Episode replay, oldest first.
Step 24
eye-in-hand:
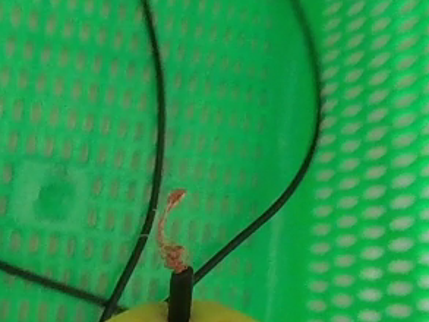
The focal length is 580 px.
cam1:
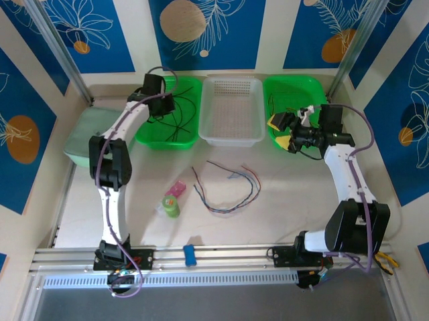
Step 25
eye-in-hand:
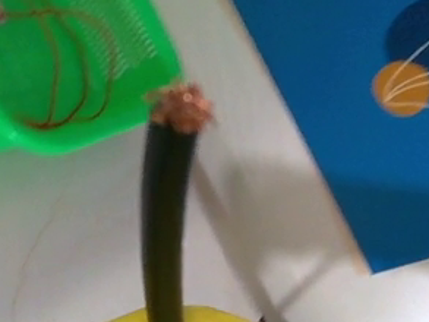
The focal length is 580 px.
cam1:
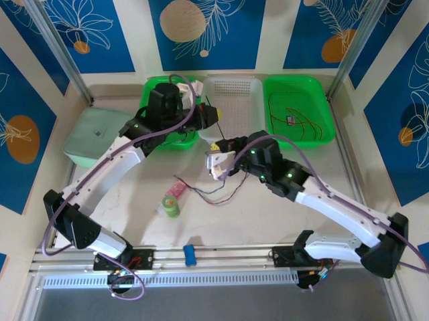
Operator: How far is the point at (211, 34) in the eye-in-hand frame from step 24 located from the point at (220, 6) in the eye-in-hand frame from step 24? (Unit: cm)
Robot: 1.3 centimetres.
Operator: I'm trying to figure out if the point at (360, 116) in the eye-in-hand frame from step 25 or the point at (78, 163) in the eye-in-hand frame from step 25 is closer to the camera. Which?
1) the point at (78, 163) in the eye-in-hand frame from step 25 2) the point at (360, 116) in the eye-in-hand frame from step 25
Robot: 1
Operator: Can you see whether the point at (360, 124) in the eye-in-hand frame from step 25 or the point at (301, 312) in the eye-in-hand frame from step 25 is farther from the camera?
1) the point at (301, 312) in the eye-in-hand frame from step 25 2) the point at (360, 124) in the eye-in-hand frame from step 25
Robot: 1
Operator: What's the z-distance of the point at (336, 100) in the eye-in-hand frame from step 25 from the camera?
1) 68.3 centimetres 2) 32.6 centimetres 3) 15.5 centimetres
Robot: 1
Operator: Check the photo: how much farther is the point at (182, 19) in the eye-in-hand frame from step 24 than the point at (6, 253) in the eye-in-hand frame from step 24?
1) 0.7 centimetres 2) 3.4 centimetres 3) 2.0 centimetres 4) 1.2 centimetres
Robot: 2
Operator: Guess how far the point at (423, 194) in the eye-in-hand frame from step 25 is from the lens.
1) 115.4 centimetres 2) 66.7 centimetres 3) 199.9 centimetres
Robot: 2
